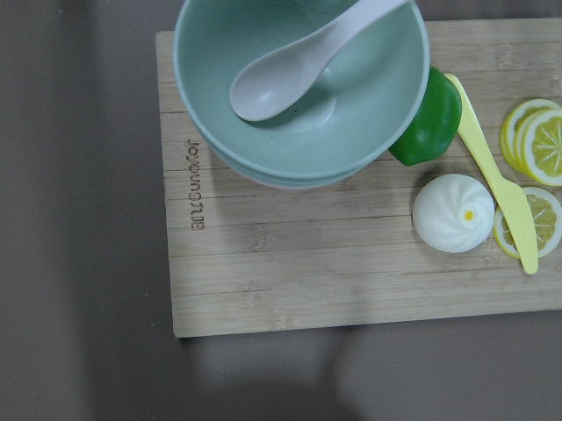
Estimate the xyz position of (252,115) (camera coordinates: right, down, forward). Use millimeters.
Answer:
(-18, -58, 251)

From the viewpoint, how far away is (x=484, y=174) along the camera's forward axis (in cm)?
32.1

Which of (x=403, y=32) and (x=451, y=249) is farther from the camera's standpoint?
(x=451, y=249)

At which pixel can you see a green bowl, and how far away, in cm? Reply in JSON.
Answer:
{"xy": [369, 89], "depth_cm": 25.2}

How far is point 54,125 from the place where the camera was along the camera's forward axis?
1.056ft

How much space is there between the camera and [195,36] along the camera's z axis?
0.724ft

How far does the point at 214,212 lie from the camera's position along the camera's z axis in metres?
0.314

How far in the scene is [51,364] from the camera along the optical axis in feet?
1.074

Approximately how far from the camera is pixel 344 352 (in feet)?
1.107

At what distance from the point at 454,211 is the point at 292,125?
133mm

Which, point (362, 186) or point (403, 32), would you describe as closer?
point (403, 32)

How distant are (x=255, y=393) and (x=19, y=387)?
0.191 meters

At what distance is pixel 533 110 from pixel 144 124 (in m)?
0.310

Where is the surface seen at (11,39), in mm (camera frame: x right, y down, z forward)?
(-213, -134, 319)

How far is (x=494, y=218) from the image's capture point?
323mm

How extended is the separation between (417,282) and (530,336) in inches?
4.58

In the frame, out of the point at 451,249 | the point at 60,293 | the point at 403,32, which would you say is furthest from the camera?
the point at 60,293

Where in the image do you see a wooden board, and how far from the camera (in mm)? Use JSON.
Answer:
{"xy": [307, 263], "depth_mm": 319}

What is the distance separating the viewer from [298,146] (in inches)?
9.92
